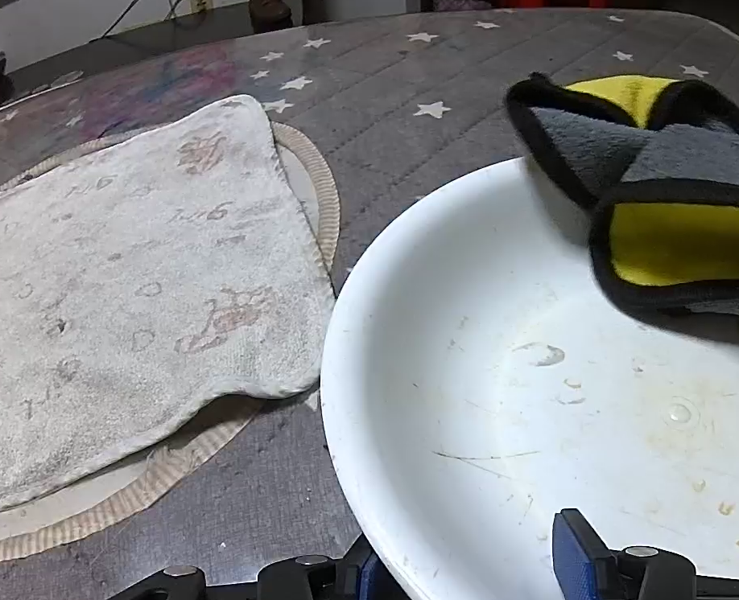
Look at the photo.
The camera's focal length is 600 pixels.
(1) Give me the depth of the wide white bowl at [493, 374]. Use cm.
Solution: Approximately 19.9 cm.
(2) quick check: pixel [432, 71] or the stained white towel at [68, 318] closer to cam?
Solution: The stained white towel at [68, 318].
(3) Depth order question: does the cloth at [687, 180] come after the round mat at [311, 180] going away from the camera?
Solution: No.
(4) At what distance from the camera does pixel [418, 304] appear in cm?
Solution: Approximately 19.8 cm.
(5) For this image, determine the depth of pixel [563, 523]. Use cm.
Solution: Approximately 12.4 cm.
